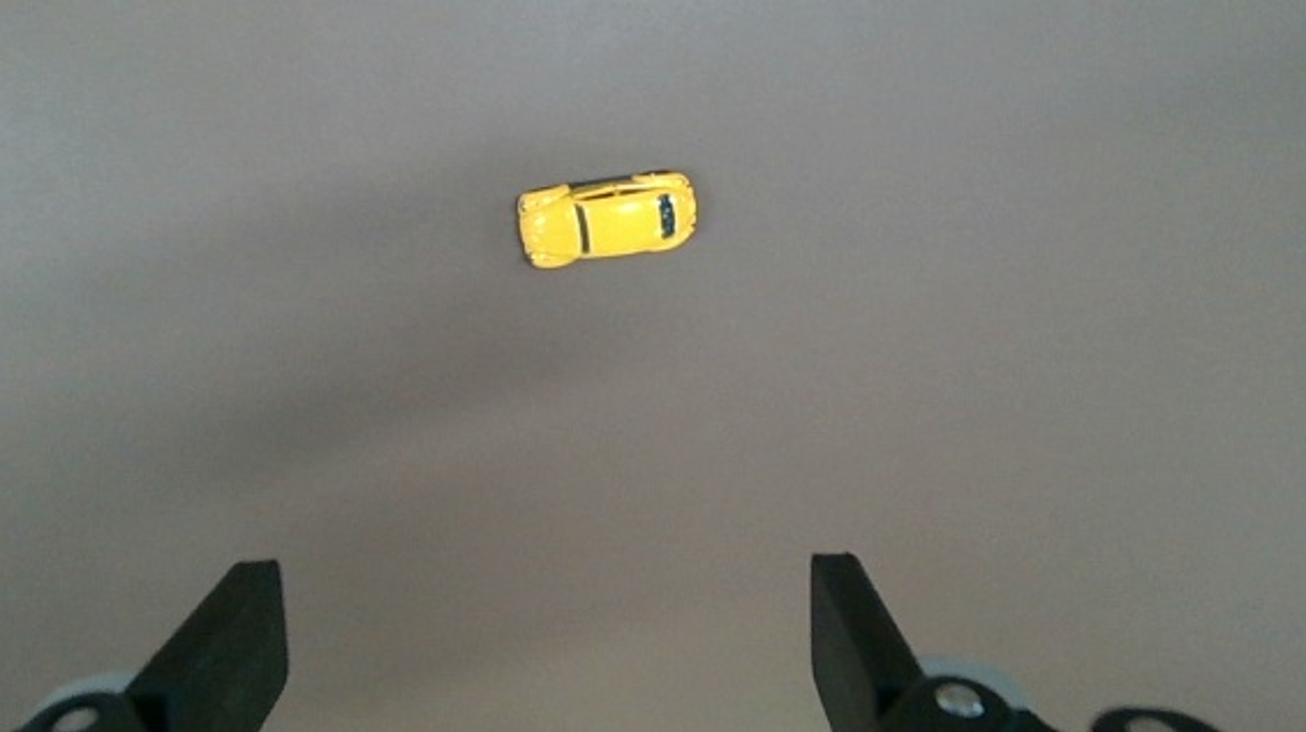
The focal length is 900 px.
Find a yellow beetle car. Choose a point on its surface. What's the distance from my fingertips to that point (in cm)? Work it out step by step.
Where the fingertips would meet: pixel (552, 569), depth ~ 16.4 cm
Yellow beetle car: pixel (629, 215), depth ~ 53.4 cm
Ahead = object depth - fingertip depth = 53.4 - 16.4 = 37.0 cm
Right of the fingertips ~ 2.2 cm
Down from the fingertips ~ -7.6 cm
Distance = sqrt(ahead**2 + right**2 + down**2) = sqrt(37.0**2 + 2.2**2 + (-7.6)**2) = 37.8 cm
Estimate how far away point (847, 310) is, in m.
0.579
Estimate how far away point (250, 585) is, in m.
0.142
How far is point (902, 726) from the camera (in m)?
0.103
